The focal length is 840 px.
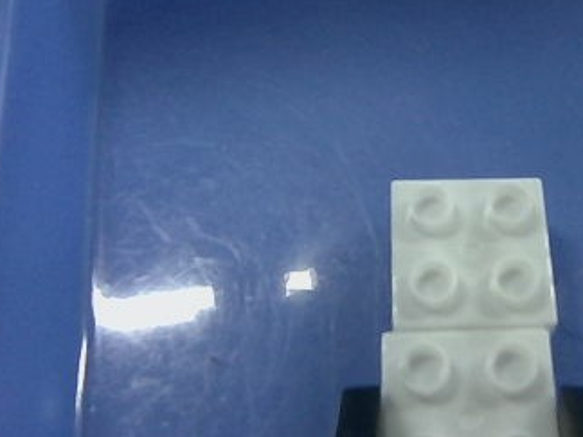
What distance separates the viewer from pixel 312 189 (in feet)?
0.655

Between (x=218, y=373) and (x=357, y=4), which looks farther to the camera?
(x=357, y=4)

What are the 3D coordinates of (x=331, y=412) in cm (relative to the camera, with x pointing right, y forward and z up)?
(0.9, 17.8, -4.0)

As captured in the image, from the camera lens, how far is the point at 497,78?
0.678 ft

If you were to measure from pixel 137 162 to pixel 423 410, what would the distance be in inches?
3.72

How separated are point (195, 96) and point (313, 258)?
0.178 feet

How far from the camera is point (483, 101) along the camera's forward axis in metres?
0.204

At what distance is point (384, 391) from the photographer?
158 mm

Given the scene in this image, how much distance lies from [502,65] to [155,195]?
0.092 metres

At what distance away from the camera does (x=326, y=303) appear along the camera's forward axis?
0.188 m

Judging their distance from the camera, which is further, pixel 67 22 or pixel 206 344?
pixel 67 22

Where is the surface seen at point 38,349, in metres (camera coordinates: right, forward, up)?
(-0.050, 0.181, -0.026)

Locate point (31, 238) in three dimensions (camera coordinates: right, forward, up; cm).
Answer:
(-5.4, 18.6, -0.4)

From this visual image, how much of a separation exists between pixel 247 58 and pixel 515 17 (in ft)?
0.235

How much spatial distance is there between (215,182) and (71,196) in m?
0.032

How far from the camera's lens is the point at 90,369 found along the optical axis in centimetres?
18.8

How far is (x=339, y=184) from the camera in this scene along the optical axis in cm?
19.9

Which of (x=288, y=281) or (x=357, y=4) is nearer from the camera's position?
(x=288, y=281)

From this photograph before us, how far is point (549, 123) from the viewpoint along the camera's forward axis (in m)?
0.199

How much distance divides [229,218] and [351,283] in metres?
0.033

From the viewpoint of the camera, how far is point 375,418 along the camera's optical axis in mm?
148
